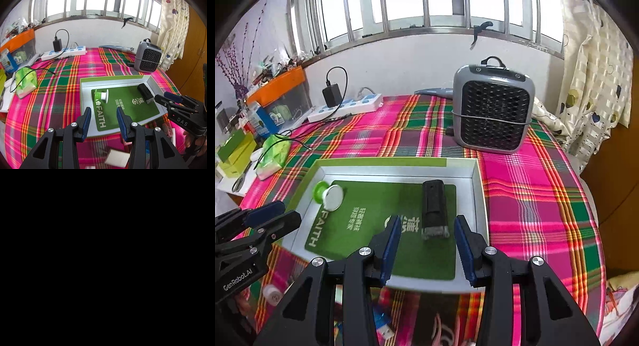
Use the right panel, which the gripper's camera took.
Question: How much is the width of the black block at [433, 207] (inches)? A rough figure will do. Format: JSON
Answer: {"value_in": 1}

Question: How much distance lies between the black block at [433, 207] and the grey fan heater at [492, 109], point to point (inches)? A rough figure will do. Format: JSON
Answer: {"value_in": 6}

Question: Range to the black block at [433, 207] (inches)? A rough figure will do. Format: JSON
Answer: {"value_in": 6}

